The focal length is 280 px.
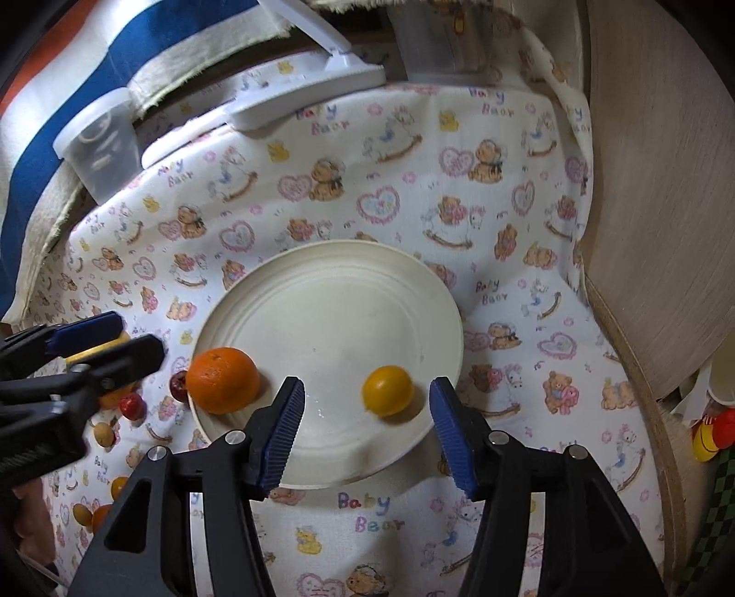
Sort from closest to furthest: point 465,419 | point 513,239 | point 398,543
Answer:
point 465,419 < point 398,543 < point 513,239

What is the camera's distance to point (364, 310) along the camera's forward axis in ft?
0.690

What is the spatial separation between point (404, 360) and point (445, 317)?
39 mm

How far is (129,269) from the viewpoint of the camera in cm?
23.6

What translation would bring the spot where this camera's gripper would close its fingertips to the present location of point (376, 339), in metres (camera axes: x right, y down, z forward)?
(0.005, -0.016, 0.065)

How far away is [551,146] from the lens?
0.582 feet

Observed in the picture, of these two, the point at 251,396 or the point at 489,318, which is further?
the point at 489,318

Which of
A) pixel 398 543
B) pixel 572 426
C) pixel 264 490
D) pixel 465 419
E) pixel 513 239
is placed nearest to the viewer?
pixel 264 490

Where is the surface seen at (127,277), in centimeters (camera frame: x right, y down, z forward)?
(-28.6, -3.8, 24.4)

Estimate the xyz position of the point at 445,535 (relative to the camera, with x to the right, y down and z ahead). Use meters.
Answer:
(0.043, 0.123, 0.113)

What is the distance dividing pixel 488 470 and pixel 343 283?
0.612 ft

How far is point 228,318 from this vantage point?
218mm

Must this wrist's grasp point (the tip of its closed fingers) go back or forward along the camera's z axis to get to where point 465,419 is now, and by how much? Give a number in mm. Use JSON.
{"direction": "back", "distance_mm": 46}

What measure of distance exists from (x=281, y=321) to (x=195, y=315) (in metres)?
0.113

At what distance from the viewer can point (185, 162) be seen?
17.1cm

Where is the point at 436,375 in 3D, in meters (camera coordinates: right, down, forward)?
(0.041, 0.039, 0.163)

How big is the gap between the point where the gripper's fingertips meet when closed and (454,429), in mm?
56

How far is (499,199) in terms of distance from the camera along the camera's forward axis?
20.0 centimetres

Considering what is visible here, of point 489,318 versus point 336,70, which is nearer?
point 336,70

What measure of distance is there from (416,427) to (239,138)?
229 millimetres

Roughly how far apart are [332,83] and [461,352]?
0.667ft

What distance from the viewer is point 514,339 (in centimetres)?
20.6

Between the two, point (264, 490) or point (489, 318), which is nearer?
point (264, 490)

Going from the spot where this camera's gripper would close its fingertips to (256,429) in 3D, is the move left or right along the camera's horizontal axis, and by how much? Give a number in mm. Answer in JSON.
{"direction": "left", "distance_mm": 37}

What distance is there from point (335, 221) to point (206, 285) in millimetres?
153

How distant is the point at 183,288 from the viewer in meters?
0.262

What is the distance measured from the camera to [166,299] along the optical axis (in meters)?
0.265
